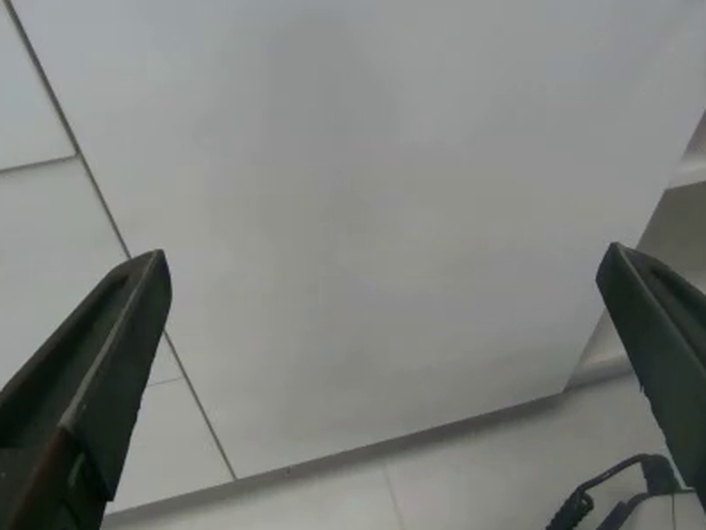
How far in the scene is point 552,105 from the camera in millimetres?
364

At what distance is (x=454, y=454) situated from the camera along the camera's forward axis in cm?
76.9

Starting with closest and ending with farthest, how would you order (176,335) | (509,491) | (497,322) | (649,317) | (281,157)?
(649,317)
(281,157)
(176,335)
(497,322)
(509,491)

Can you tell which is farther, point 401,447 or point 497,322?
point 401,447

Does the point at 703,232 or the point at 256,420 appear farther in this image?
the point at 703,232

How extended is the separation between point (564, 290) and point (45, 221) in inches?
16.62

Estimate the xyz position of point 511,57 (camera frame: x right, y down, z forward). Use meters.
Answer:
(0.086, -0.112, 0.330)

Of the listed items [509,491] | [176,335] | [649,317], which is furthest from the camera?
[509,491]

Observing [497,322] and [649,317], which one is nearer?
[649,317]

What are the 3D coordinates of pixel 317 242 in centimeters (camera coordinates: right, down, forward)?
(-2.5, -1.4, 39.9)

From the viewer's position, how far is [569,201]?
1.448ft

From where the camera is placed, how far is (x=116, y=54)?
27.0 cm

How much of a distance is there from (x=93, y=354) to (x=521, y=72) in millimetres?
306

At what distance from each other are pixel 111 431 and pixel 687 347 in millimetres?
97

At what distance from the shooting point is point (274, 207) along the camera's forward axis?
0.36 metres

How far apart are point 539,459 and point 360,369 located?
14.28 inches

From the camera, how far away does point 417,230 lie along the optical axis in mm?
417

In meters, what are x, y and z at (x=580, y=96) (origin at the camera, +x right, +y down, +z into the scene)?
(0.138, -0.101, 0.366)

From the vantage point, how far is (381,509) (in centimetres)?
72.4

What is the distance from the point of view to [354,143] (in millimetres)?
344

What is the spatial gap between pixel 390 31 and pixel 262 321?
234 mm

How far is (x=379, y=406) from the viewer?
610mm

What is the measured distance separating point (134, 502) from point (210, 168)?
471mm
